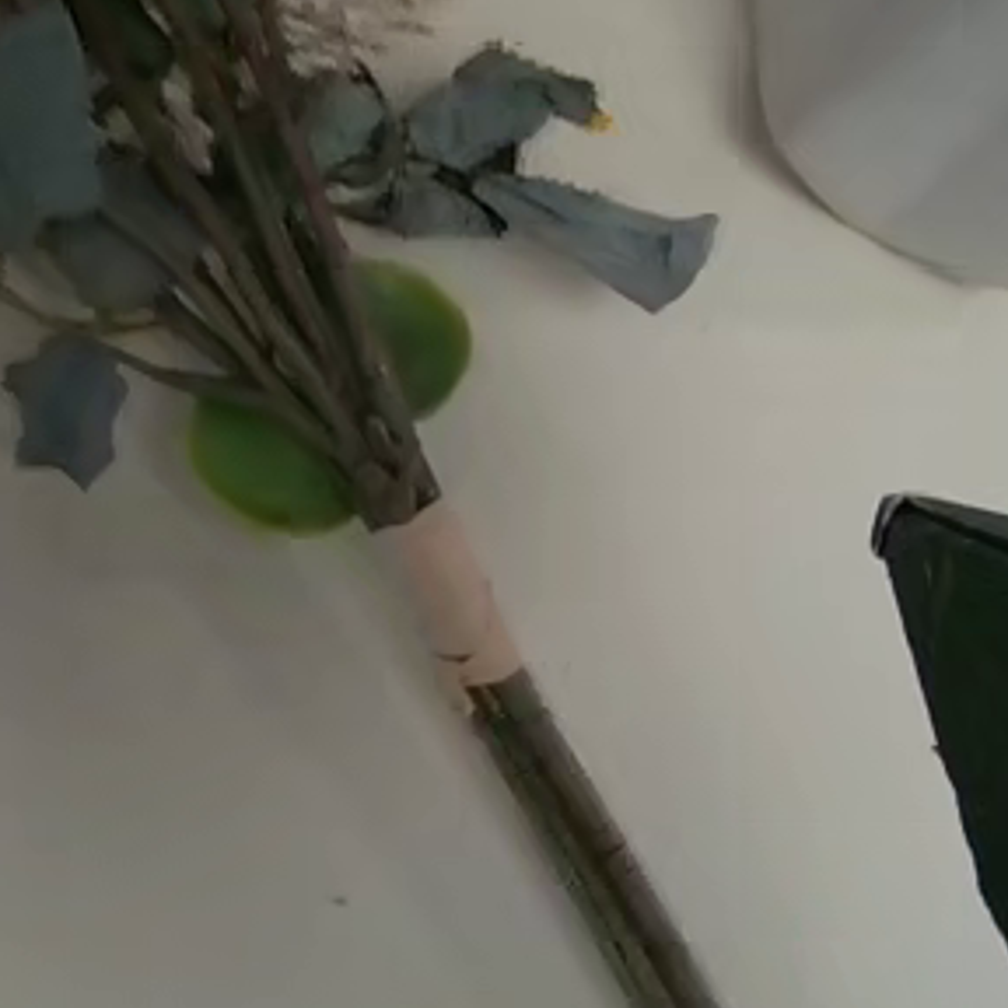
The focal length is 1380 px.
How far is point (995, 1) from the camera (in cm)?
17.1
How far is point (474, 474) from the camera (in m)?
0.199
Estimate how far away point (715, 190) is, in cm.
21.5
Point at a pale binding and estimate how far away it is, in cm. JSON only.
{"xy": [453, 596], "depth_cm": 18.6}
